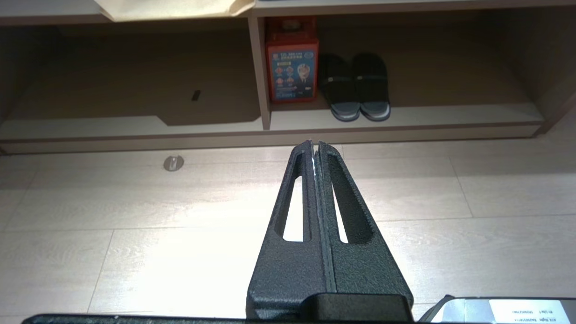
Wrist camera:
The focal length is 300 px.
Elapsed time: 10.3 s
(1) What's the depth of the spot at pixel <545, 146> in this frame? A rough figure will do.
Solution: 0.88 m.
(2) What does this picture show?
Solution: A black gripper points over a pale wood-look floor toward a low open cabinet holding a red box and a pair of dark slippers.
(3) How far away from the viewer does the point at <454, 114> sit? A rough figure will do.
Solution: 0.86 m.
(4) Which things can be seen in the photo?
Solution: Gripper, cabinet, red box, dark slippers, small round metallic object, floor
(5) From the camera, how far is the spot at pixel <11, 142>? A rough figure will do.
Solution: 0.87 m.
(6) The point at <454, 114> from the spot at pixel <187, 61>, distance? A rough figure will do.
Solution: 0.86 m.
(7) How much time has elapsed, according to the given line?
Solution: 10.3 s
